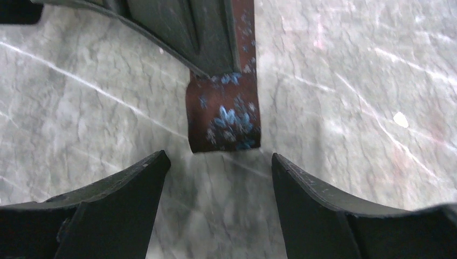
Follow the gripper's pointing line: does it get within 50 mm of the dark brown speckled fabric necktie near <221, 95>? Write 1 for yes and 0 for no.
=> 1
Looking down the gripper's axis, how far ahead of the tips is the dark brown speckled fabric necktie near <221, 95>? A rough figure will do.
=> approximately 19 mm
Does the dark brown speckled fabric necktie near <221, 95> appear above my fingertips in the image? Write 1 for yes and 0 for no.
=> 1
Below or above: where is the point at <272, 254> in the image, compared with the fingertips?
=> below
